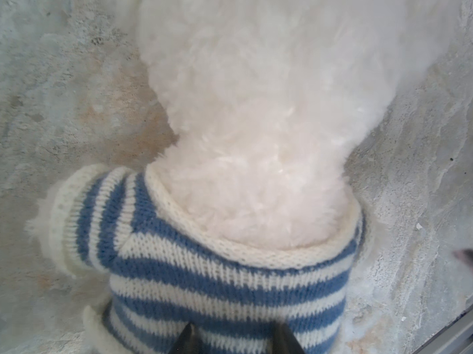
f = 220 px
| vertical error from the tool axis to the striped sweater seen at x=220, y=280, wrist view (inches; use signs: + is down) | -1.1 |
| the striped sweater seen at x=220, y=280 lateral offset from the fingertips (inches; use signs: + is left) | 0.2 |
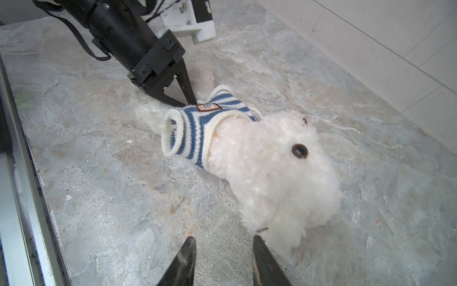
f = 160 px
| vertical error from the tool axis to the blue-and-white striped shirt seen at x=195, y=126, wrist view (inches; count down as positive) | -1.2 |
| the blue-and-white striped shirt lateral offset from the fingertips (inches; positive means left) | 1.0 |
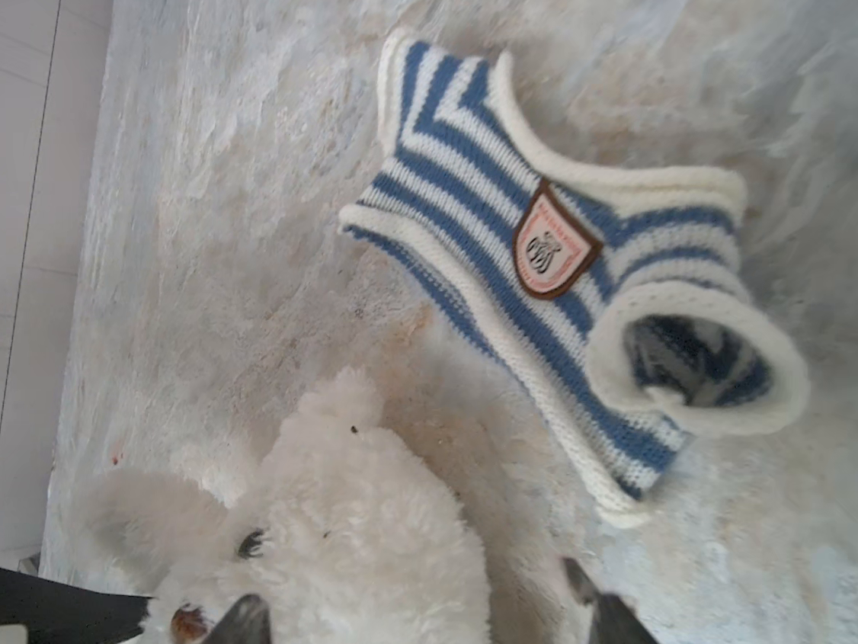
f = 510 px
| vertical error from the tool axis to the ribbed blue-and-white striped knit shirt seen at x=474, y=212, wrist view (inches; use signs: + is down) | -1.3 |
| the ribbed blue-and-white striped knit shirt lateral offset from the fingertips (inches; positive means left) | -1.0 |
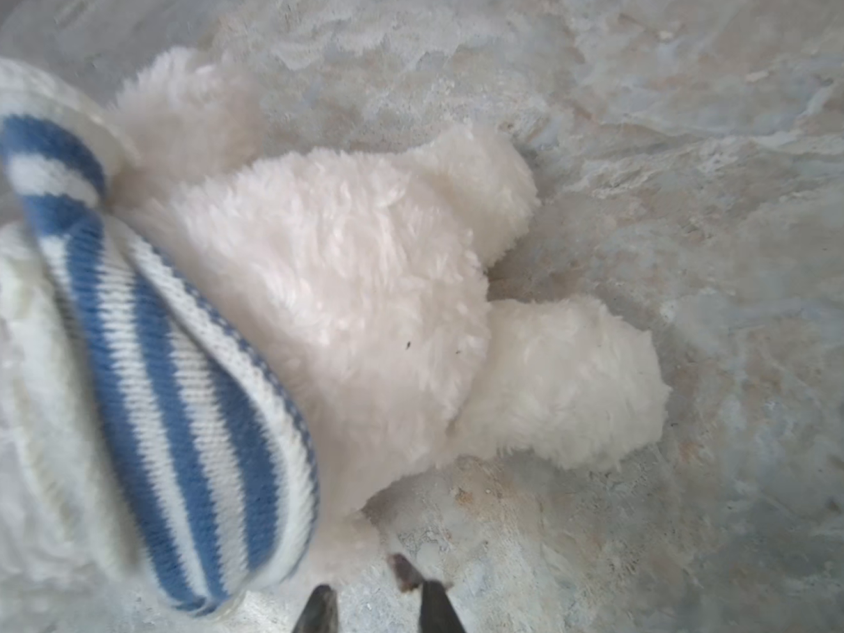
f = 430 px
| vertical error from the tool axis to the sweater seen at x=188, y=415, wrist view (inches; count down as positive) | -1.3 |
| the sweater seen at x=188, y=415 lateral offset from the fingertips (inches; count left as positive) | 1.5 |
